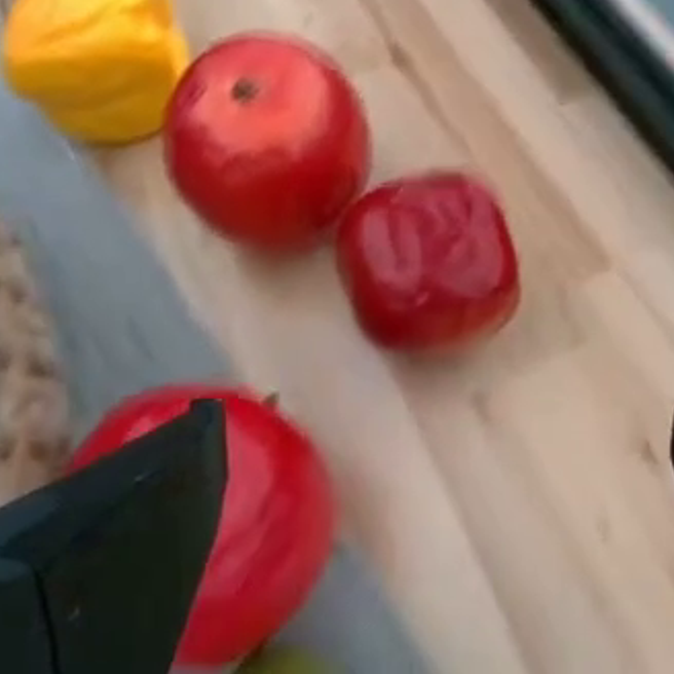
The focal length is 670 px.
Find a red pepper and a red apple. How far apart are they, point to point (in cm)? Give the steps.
Red pepper: at (428, 257), depth ≈ 21.4 cm
Red apple: at (266, 138), depth ≈ 22.6 cm
Offset in the image plane ≈ 6.9 cm
Depth offset = 22.6 - 21.4 = 1.2 cm
Distance = sqrt(offset in the image plane^2 + depth offset^2) = sqrt(6.9^2 + 1.2^2) = 7.0 cm
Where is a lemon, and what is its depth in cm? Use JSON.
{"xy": [97, 42], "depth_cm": 27.8}
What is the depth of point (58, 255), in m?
0.302
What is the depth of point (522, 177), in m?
0.269
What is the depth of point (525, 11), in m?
0.308
